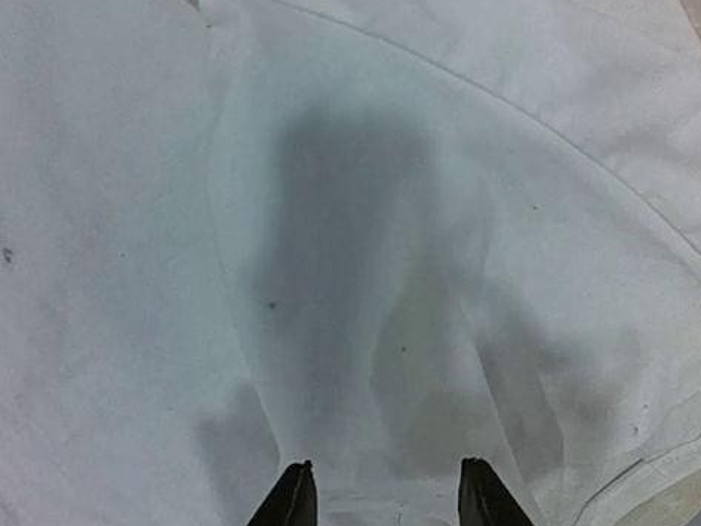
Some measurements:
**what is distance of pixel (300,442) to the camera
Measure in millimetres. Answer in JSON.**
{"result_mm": 157}

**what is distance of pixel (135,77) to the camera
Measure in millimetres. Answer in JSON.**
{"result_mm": 118}

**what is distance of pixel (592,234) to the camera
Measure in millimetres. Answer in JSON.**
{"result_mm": 139}

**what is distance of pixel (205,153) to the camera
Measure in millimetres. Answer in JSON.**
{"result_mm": 126}

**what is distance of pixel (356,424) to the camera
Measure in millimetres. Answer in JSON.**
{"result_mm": 156}

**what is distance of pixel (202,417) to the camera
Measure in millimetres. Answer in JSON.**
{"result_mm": 153}

